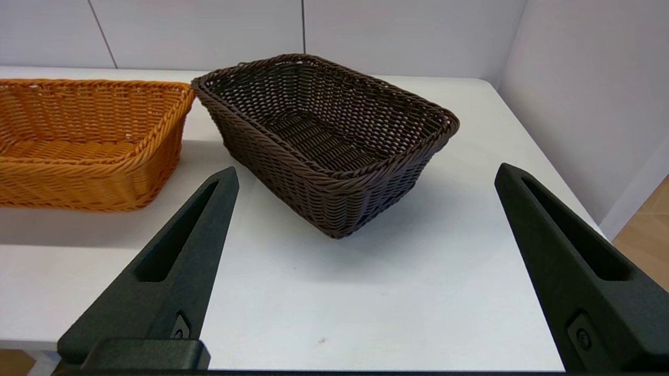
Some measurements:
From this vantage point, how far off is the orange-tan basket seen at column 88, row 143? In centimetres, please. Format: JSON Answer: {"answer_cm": 48.4}
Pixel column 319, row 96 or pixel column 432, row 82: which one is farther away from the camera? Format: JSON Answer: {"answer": "pixel column 432, row 82"}
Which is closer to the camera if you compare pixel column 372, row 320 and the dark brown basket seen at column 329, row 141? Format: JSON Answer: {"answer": "pixel column 372, row 320"}
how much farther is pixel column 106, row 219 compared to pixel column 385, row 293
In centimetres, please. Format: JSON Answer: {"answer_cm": 7.3}
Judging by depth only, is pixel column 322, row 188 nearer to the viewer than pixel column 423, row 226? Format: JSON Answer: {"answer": true}
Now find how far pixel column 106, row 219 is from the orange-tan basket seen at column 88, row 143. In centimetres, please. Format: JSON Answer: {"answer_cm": 18.1}
